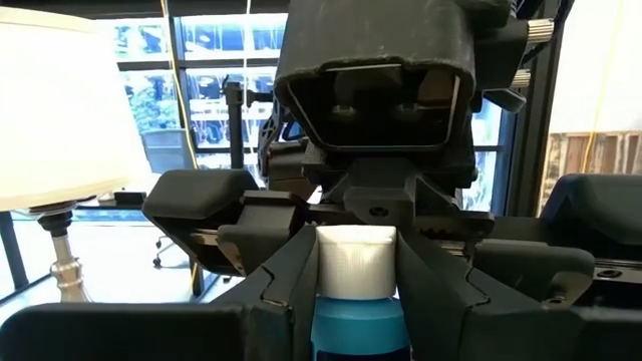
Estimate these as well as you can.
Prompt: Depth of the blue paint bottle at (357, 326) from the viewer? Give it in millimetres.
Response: The estimated depth of the blue paint bottle at (357, 326) from the camera is 92 mm.

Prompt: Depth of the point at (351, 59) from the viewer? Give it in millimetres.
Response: The estimated depth of the point at (351, 59) from the camera is 103 mm.

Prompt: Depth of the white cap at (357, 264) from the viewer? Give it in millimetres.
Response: The estimated depth of the white cap at (357, 264) from the camera is 97 mm.

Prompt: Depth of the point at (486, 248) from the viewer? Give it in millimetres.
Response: The estimated depth of the point at (486, 248) from the camera is 115 mm.

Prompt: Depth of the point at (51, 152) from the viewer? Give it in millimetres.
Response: The estimated depth of the point at (51, 152) from the camera is 348 mm.

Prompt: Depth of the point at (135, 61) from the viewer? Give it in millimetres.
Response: The estimated depth of the point at (135, 61) from the camera is 2491 mm.

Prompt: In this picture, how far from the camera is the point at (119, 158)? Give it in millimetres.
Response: Relative to the camera, the point at (119, 158) sits at a depth of 399 mm.

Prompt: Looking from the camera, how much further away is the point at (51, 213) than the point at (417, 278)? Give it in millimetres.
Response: Seen from the camera, the point at (51, 213) lies further off than the point at (417, 278) by about 274 mm.

